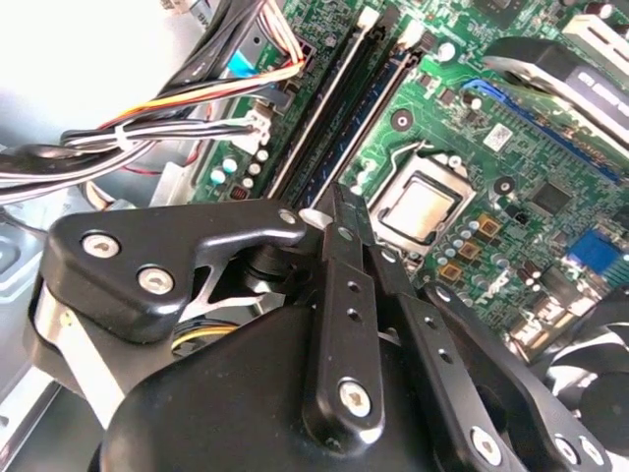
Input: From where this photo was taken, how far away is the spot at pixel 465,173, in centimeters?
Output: About 22.1 cm.
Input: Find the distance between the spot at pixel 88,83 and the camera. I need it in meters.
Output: About 0.210 m.
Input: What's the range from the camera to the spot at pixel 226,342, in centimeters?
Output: About 7.3 cm.
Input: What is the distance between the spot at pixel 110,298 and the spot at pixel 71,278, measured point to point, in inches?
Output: About 0.3 in.
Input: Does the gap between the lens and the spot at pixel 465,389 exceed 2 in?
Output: Yes.
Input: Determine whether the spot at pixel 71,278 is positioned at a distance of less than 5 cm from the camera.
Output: No.
